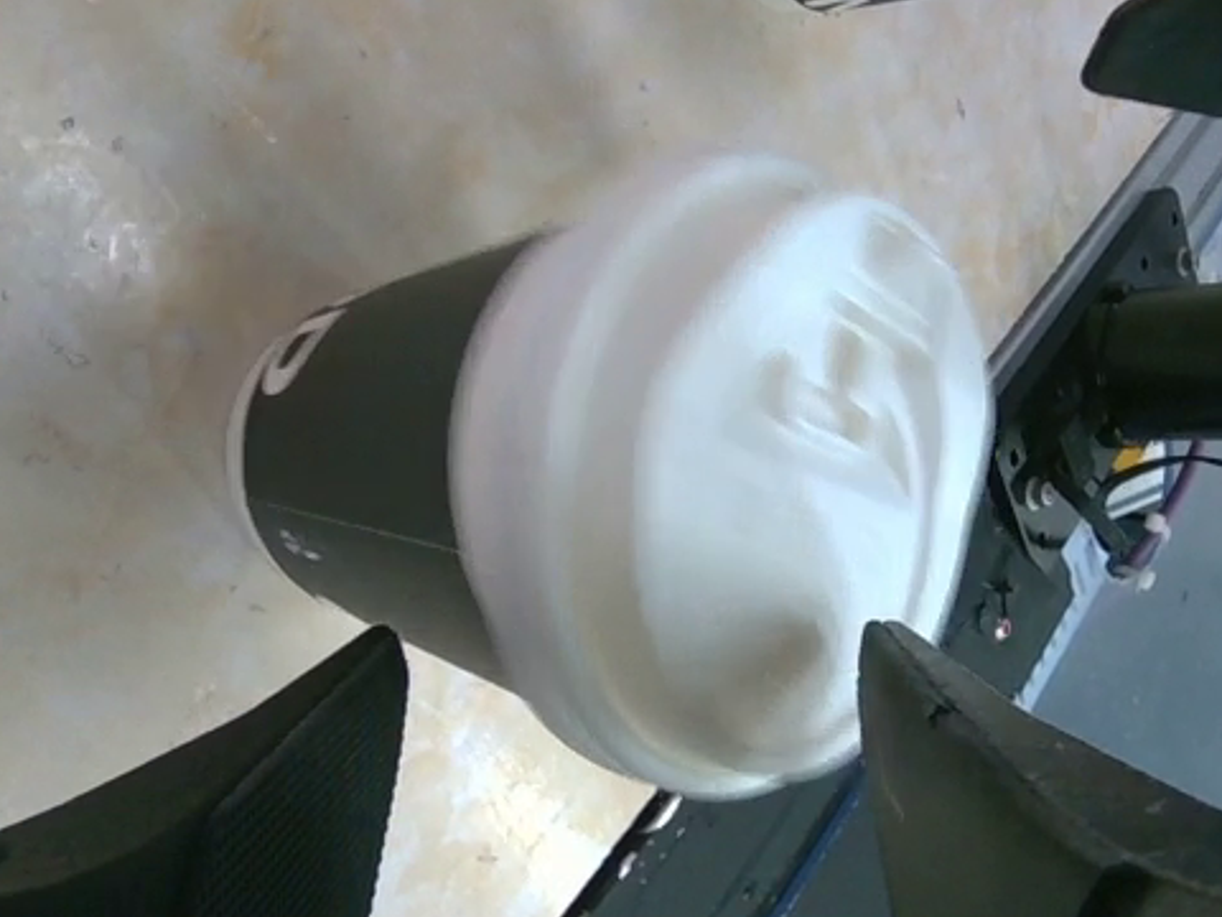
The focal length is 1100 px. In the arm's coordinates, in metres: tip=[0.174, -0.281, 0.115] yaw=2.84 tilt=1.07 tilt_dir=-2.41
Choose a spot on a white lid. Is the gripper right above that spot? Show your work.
White lid: pixel (721, 424)
Spot straight below the gripper: (631, 649)
Error right in the picture ≈ -0.006 m, after correcting for the viewing angle (in raw pixels, the point is right of the landing spot)
Error up in the picture ≈ 0.030 m
Picture right, in the arm's axes = (cos(yaw), sin(yaw)) = (cos(2.84), sin(2.84)) = (-0.955, 0.297)
Picture up, in the arm's axes = (-sin(yaw), cos(yaw)) = (-0.297, -0.955)
Move = error right × picture right + error up × picture up = -0.006 × (-0.955, 0.297) + 0.030 × (-0.297, -0.955) = (-0.003, -0.030) m
Target = tip + move = (0.174, -0.281) + (-0.003, -0.030) = (0.171, -0.311) m
Length of the move = √((-0.003)² + (-0.030)²) = 0.030 m
Lined up (within 0.02 m)? 0.030 ≥ 0.02, so no
